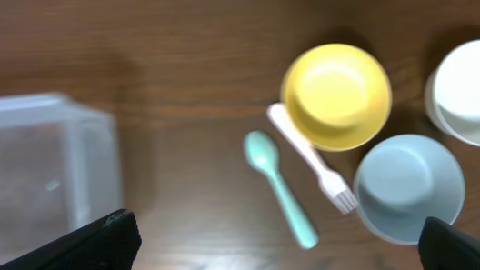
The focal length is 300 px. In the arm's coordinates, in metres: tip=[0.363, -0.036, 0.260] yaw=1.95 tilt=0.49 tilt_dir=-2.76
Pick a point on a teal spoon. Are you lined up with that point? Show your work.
Teal spoon: at (262, 154)
Where the gripper would land: (274, 170)
Offset right in the image ≈ -0.016 m
Offset up in the image ≈ 0.020 m
Image right, in the arm's axes = (cos(yaw), sin(yaw)) = (cos(1.95), sin(1.95)) = (-0.370, 0.929)
Image up, in the arm's axes = (-sin(yaw), cos(yaw)) = (-0.929, -0.370)
Move = offset right × image right + offset up × image up = -0.016 × (-0.370, 0.929) + 0.020 × (-0.929, -0.370) = (-0.013, -0.022) m
New position = tip + move = (0.363, -0.036) + (-0.013, -0.022) = (0.350, -0.058) m
Length of the move = √((-0.013)² + (-0.022)²) = 0.026 m
Lined up (within 0.02 m)? 0.026 ≥ 0.02, so no
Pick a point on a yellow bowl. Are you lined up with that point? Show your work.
Yellow bowl: at (336, 95)
Where the gripper would land: (274, 170)
Offset right in the image ≈ 0.076 m
Offset up in the image ≈ 0.094 m
Image right, in the arm's axes = (cos(yaw), sin(yaw)) = (cos(1.95), sin(1.95)) = (-0.370, 0.929)
Image up, in the arm's axes = (-sin(yaw), cos(yaw)) = (-0.929, -0.370)
Move = offset right × image right + offset up × image up = 0.076 × (-0.370, 0.929) + 0.094 × (-0.929, -0.370) = (-0.115, 0.036) m
New position = tip + move = (0.363, -0.036) + (-0.115, 0.036) = (0.248, 0.000) m
Length of the move = √((-0.115)² + 0.036²) = 0.121 m
Lined up (within 0.02 m)? 0.121 ≥ 0.02, so no
